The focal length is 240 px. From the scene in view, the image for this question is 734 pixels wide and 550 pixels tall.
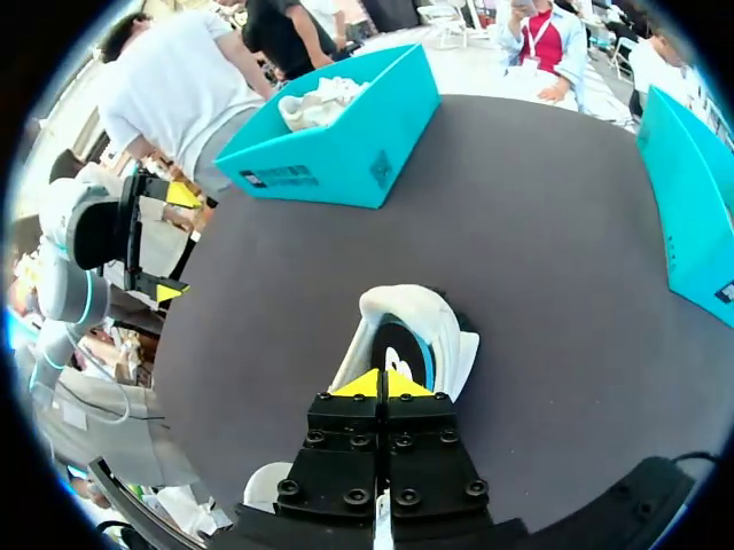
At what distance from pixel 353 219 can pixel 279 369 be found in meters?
0.231

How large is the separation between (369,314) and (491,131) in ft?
1.156

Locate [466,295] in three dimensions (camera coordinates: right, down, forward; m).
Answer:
(0.084, 0.013, 0.235)

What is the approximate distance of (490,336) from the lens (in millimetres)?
212

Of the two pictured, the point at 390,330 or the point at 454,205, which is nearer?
the point at 390,330

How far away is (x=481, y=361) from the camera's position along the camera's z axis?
0.207 m

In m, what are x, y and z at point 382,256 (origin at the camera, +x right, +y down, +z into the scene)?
(-0.002, -0.031, 0.290)

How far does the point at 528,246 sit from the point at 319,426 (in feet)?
0.827

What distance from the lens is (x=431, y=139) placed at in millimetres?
339

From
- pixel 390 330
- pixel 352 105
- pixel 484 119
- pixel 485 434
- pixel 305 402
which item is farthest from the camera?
pixel 484 119

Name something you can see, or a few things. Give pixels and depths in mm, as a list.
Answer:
- shoe (404, 331): 142 mm

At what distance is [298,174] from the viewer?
30.7 centimetres

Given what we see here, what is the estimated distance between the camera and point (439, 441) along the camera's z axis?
65 millimetres

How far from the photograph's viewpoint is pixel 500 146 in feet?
0.940

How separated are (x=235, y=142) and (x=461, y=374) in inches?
23.06

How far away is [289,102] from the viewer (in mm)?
389

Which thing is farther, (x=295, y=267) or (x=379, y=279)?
(x=295, y=267)

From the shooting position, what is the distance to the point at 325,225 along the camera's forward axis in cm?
34.8
